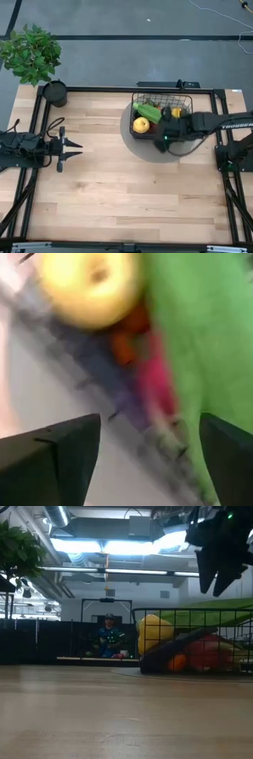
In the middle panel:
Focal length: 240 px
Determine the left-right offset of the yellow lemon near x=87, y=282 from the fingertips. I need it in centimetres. 3.6 cm to the left
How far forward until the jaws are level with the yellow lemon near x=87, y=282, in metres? 0.077 m
